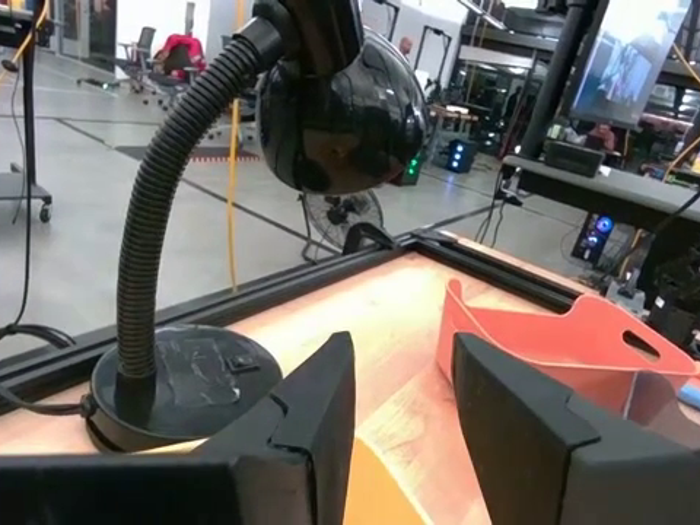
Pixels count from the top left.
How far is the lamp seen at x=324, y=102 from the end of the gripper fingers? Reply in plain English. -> The gap between the jaw tips and the lamp seen at x=324, y=102 is about 9.2 inches.
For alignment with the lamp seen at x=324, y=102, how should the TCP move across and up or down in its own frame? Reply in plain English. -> To line the gripper up with the lamp seen at x=324, y=102 in its own frame, it should move 1.2 inches to the left and 2.0 inches up.
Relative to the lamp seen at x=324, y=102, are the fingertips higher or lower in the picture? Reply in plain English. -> The fingertips are lower in the picture.
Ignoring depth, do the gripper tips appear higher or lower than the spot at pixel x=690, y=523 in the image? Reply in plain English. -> In the image, the gripper tips appear higher than the spot at pixel x=690, y=523.
